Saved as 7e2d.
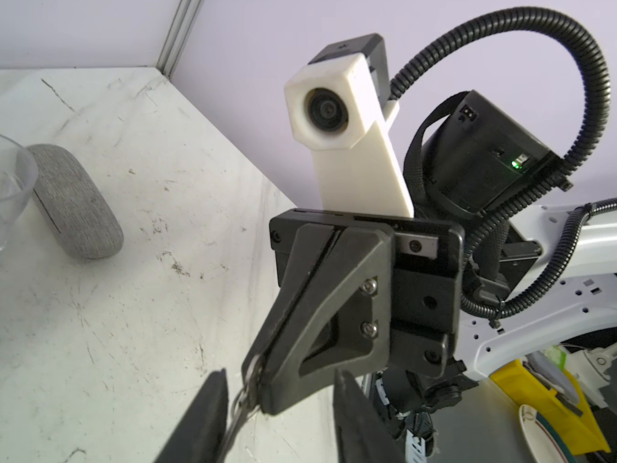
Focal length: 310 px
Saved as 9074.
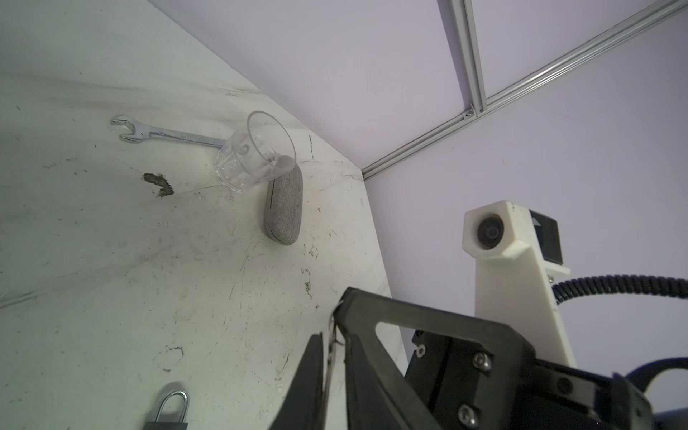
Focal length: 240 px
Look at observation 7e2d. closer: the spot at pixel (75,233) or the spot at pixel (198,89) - The spot at pixel (75,233).
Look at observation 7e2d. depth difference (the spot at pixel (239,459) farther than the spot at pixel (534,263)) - 0.075 m.
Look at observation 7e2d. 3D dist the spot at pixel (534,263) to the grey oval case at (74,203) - 0.450 m.
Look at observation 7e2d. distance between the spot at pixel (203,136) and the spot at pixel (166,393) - 0.481 m.
